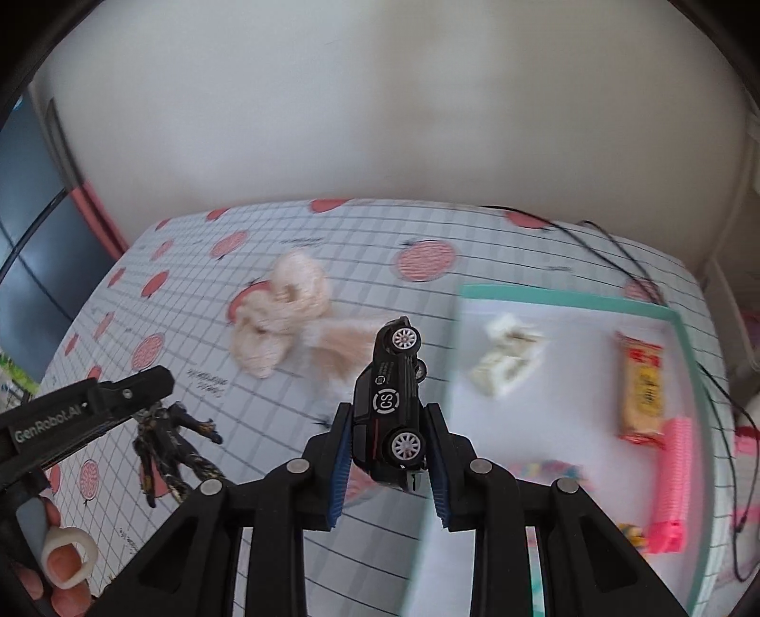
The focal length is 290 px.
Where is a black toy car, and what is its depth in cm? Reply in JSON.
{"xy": [389, 442], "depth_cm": 9.7}
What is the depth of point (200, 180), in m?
0.556
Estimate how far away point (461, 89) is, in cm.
27.4
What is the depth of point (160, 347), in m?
0.301
